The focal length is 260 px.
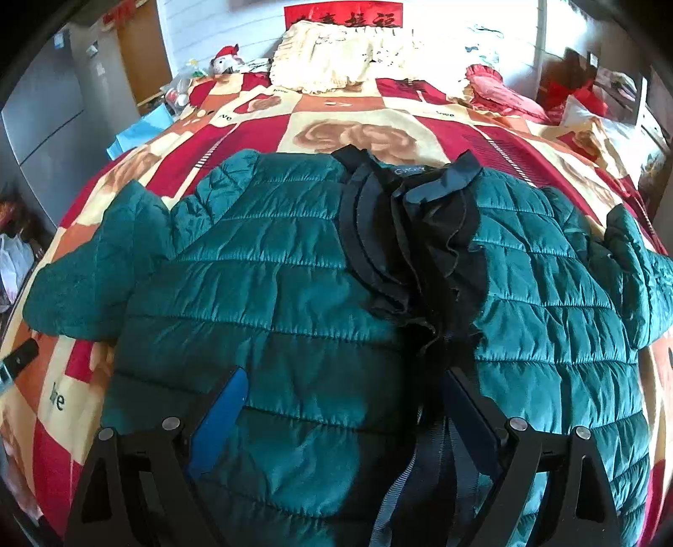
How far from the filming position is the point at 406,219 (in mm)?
182

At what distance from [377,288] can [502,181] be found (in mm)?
199

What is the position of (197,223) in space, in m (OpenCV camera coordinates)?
(-0.125, -0.066, 0.198)

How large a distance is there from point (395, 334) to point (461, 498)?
3.80 inches

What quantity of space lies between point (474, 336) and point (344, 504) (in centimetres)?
11.1

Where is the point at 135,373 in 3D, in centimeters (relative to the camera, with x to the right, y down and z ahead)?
(-13.7, 5.0, 12.9)

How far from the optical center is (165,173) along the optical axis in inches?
13.47

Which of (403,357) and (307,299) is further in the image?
(307,299)

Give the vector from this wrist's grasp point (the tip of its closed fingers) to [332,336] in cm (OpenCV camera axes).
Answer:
(-0.5, -1.6, 1.1)

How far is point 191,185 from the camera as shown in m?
0.298

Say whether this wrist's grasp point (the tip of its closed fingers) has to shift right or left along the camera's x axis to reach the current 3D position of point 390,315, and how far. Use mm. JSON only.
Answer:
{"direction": "right", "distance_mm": 27}

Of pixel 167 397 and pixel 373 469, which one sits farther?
pixel 167 397

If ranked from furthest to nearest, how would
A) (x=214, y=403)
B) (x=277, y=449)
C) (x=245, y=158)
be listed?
(x=245, y=158)
(x=277, y=449)
(x=214, y=403)

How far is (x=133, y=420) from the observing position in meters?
0.112

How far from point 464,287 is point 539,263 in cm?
8.9

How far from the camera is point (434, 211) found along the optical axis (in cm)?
19.6

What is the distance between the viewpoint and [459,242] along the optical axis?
0.553 feet

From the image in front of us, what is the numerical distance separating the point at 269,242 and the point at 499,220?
0.198 meters

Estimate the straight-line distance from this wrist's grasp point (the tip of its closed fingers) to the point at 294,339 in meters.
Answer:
0.030

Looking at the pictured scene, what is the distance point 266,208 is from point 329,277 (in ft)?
0.308

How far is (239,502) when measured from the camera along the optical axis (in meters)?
0.090

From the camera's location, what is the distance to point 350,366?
0.128m

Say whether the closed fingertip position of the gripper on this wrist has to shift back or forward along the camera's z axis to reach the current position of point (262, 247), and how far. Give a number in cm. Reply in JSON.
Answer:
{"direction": "forward", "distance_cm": 4.9}

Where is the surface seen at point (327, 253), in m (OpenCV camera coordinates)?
(-0.007, -0.030, 0.172)

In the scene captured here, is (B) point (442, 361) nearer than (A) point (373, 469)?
No

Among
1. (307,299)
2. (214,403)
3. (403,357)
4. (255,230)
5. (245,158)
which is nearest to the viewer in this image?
(214,403)

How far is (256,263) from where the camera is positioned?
17.1cm
